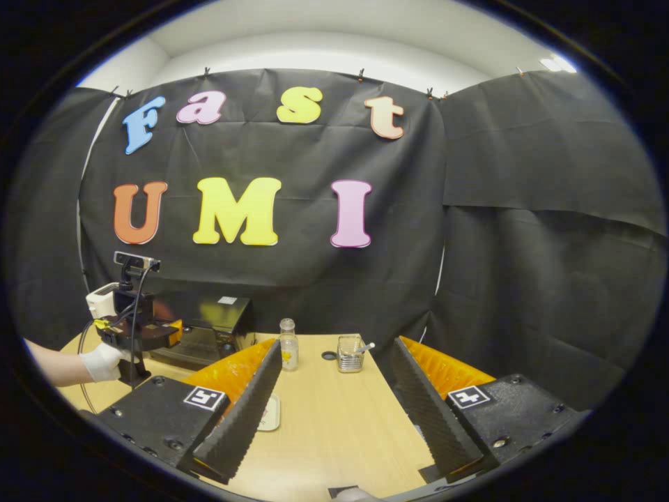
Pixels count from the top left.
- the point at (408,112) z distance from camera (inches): 34.9
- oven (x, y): (210,328)
